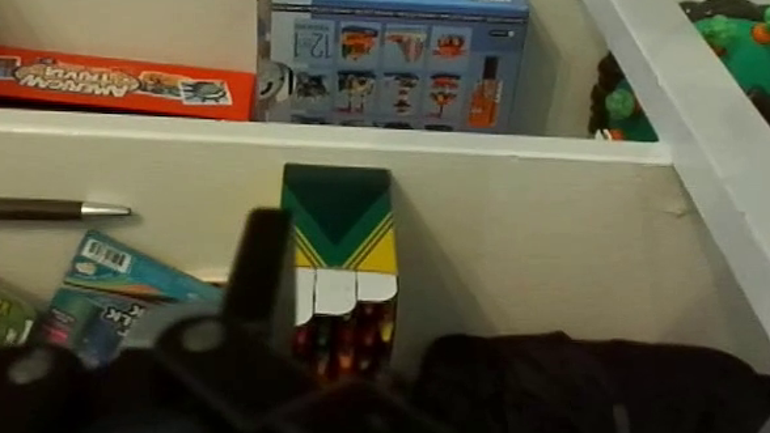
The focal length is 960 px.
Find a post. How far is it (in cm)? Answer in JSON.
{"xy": [753, 209], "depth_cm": 42.4}
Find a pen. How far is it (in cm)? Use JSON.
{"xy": [3, 209], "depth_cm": 49.4}
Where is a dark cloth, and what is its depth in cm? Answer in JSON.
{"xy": [597, 389], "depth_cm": 53.1}
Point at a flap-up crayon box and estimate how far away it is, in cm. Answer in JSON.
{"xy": [342, 242], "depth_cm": 45.6}
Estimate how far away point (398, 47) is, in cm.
70.6
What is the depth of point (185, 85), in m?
0.746
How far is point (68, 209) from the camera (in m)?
0.498
